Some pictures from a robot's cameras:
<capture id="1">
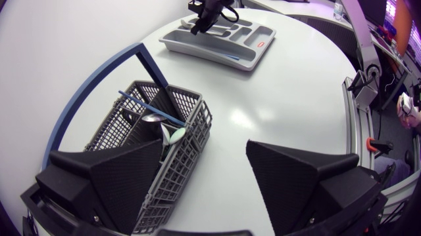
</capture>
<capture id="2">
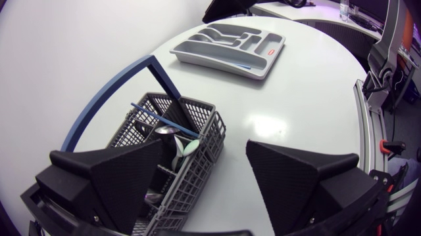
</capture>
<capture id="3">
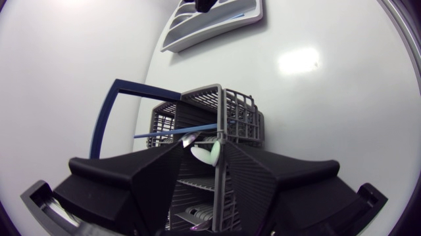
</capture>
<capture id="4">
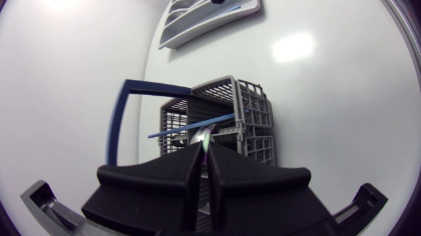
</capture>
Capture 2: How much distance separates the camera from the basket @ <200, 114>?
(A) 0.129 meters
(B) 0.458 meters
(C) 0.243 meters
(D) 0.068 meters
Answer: C
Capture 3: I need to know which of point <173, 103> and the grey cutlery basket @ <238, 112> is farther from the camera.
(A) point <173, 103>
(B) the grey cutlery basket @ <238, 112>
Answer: A
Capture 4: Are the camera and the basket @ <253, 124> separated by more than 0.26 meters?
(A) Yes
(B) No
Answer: B
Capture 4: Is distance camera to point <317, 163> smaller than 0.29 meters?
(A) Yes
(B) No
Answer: A
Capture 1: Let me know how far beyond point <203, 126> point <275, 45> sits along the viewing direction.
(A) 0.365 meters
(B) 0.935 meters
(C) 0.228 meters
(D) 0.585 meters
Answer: C
